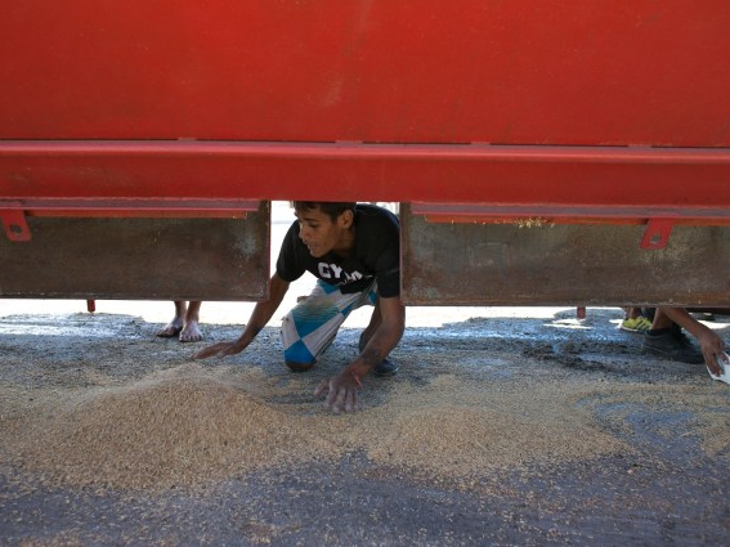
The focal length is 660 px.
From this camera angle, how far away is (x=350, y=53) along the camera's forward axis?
1.40m

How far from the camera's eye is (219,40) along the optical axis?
4.55ft

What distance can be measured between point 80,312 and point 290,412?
130 inches

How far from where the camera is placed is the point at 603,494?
1.76 m

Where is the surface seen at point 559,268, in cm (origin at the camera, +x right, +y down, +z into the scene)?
(69, -2, 236)

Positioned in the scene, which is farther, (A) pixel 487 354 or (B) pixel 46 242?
(A) pixel 487 354

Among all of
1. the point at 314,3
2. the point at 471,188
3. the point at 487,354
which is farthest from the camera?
the point at 487,354

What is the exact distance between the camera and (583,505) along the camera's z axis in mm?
1703

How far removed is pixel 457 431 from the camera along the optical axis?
213cm

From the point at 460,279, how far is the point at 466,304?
0.30 ft

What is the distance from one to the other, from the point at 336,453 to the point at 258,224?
34.1 inches

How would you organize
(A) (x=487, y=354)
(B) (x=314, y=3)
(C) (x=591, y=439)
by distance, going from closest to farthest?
(B) (x=314, y=3), (C) (x=591, y=439), (A) (x=487, y=354)

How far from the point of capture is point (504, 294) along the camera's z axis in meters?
2.37

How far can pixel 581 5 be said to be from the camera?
1332 mm

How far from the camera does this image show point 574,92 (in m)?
1.48

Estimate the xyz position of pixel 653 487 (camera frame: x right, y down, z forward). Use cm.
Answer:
(79, 58, 180)

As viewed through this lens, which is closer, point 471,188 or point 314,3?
point 314,3

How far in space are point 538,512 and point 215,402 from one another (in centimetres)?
109

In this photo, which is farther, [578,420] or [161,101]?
[578,420]

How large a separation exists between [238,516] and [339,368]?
1722 mm

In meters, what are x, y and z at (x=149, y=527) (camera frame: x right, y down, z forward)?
(-0.51, 0.60, 1.58)

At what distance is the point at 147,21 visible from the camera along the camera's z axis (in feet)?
4.48

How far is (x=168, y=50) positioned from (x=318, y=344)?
6.98ft
